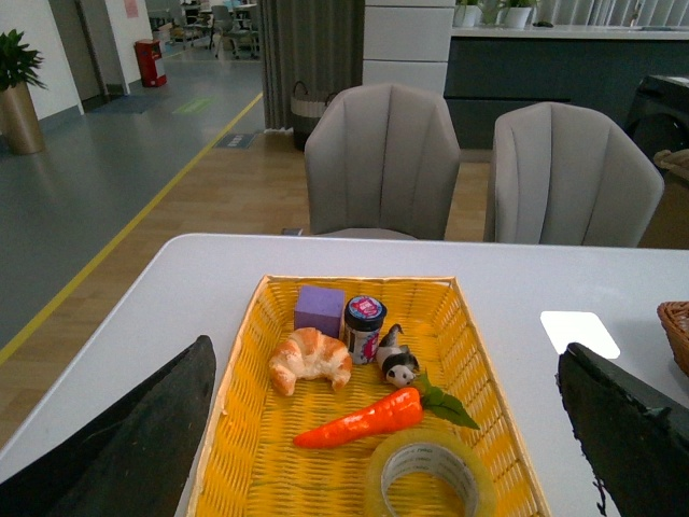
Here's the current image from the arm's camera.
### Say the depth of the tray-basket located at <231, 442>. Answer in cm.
40.2

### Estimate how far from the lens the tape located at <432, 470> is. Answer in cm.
41.2

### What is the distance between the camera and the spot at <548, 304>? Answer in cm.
68.1

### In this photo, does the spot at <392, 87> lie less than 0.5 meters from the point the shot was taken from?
Nope

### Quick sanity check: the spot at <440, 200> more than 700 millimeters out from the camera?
Yep

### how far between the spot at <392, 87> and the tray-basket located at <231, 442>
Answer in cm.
93.8

